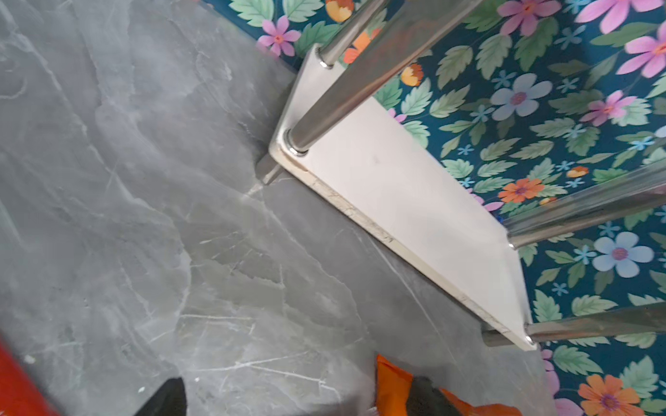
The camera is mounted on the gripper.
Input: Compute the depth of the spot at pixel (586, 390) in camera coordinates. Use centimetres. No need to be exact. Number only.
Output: 70
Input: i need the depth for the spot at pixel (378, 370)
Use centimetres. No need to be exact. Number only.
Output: 37
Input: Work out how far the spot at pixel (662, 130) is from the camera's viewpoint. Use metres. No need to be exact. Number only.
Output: 0.65
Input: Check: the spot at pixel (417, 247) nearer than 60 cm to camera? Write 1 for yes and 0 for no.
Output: 1
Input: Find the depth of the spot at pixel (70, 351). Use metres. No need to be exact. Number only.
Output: 0.20
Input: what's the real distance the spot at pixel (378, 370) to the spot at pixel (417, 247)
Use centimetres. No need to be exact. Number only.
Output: 14
